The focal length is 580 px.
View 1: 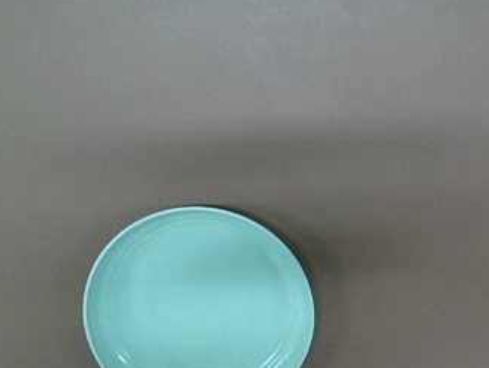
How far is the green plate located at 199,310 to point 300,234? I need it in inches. 4.4
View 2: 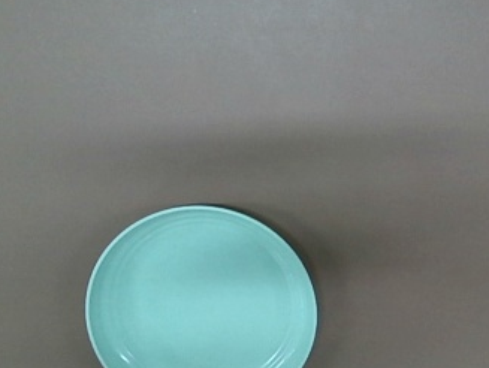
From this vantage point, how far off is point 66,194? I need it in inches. 20.4
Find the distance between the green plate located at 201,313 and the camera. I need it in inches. 20.6
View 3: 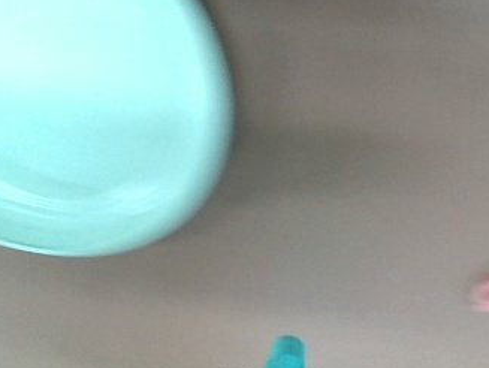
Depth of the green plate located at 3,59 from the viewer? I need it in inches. 12.1
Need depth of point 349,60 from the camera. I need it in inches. 11.4
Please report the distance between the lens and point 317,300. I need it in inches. 14.6
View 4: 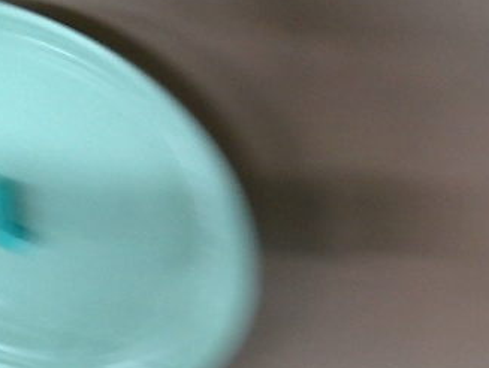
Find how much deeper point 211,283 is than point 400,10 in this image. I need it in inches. 1.8
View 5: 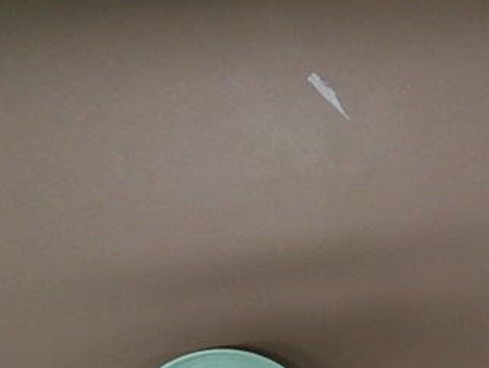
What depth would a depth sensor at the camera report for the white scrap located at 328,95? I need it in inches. 21.2
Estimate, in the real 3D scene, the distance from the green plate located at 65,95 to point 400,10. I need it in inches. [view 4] 4.9
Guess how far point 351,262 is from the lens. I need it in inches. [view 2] 20.1
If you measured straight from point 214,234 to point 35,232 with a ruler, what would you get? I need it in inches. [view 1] 6.2
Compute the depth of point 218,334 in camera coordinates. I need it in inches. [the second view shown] 20.6
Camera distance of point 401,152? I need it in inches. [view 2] 19.2
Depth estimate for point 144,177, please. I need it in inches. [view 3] 12.8
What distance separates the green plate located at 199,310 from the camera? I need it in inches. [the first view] 20.5
